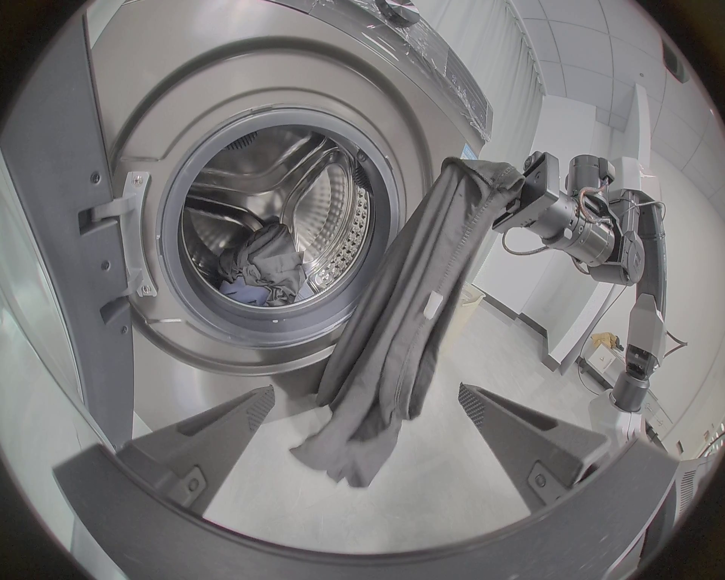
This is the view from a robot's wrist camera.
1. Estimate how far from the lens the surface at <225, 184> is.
Maybe 34.9 cm.
